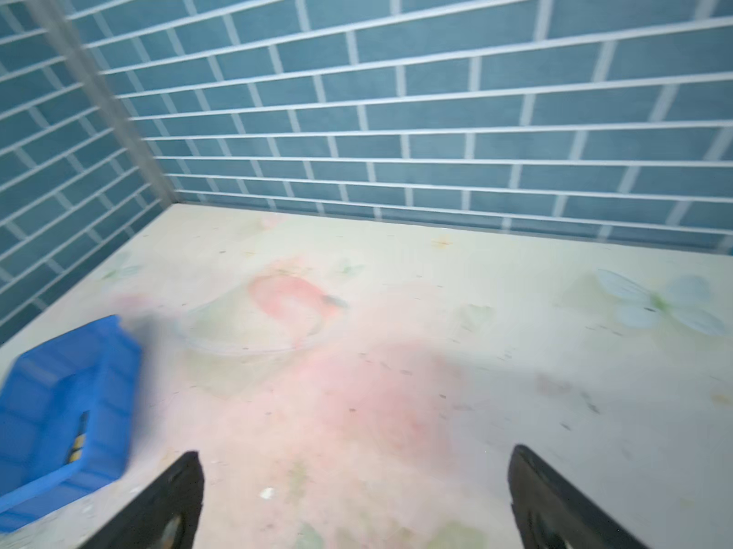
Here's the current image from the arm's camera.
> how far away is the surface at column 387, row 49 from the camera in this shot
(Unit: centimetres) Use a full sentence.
The camera is separated from the surface at column 387, row 49 by 40.9 cm.
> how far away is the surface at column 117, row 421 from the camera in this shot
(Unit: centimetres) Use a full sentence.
The camera is separated from the surface at column 117, row 421 by 32.4 cm.
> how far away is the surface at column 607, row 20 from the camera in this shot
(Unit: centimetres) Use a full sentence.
The camera is separated from the surface at column 607, row 20 by 32.3 cm.
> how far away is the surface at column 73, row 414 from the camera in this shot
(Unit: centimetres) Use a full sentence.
The camera is separated from the surface at column 73, row 414 by 37.6 cm.
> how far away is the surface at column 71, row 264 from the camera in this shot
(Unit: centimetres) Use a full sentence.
The camera is separated from the surface at column 71, row 264 by 59.9 cm.
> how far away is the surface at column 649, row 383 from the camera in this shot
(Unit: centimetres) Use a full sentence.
The camera is separated from the surface at column 649, row 383 by 30.7 cm.
